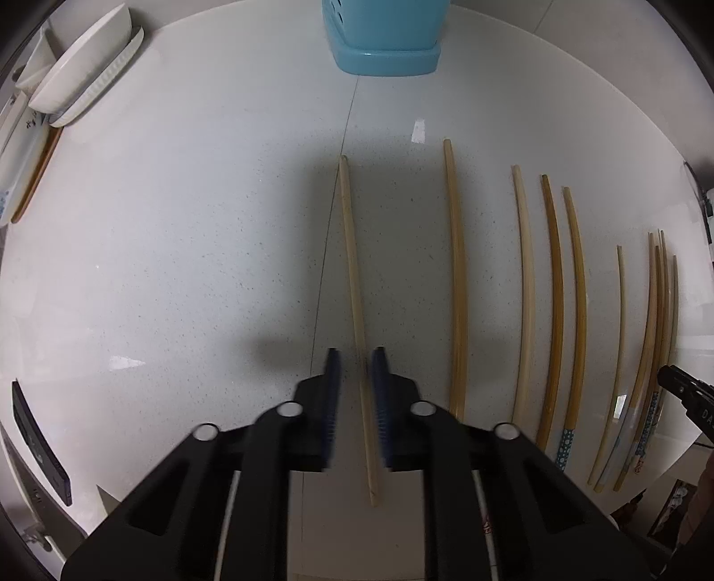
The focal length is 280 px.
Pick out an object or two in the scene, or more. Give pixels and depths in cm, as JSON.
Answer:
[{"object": "white countertop", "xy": [179, 233], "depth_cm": 13.2}, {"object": "pale plain chopstick", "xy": [353, 268], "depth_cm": 13.0}]

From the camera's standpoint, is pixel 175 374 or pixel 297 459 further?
pixel 175 374

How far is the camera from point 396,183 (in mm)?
136

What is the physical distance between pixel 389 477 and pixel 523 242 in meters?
0.147

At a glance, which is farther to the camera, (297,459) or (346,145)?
(346,145)

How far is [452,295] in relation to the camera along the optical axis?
130 mm

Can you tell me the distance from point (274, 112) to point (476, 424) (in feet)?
0.713

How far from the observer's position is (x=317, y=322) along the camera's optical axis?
0.420 feet

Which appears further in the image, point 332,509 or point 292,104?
point 292,104

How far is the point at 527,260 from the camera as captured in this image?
5.14 inches

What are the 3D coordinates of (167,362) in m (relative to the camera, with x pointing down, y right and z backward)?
(0.039, -0.106, -0.125)

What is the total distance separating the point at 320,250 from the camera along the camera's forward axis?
0.132 m

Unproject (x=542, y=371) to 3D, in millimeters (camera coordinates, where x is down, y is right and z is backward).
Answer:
(45, 108, -126)

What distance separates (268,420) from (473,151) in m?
0.171

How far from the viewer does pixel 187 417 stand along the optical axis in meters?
0.122

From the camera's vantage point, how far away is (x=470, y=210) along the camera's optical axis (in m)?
0.135

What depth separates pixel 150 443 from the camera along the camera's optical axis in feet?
0.390

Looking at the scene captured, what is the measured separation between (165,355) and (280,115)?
0.520 feet
